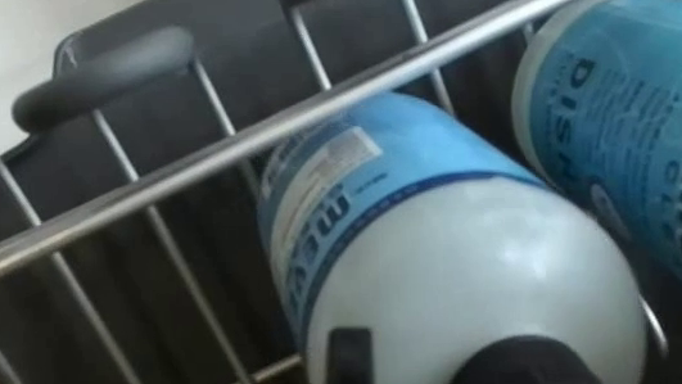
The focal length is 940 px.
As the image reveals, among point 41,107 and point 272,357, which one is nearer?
point 41,107

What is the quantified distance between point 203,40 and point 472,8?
0.259 ft

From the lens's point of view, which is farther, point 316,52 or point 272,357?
point 272,357

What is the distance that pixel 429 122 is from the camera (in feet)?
0.724

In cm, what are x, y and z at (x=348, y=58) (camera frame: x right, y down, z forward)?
(0.2, -3.8, 28.0)

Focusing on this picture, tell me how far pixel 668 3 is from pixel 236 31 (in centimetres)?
11.7

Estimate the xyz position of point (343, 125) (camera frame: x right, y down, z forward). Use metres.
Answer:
(0.001, -0.016, 0.226)

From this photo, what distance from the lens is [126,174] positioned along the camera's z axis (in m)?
0.272

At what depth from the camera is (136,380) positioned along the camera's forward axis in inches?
11.42

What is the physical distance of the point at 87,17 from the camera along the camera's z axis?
49.2 centimetres

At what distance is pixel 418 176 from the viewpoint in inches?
7.37

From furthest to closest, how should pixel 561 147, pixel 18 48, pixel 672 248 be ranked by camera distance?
pixel 18 48
pixel 561 147
pixel 672 248

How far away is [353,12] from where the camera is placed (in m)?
0.277

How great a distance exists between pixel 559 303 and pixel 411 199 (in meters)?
0.034

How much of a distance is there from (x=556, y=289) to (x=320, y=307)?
0.149 ft

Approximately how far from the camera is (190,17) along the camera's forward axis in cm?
28.4

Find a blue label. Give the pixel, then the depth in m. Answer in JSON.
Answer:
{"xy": [406, 156], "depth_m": 0.198}

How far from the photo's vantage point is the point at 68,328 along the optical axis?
284 mm
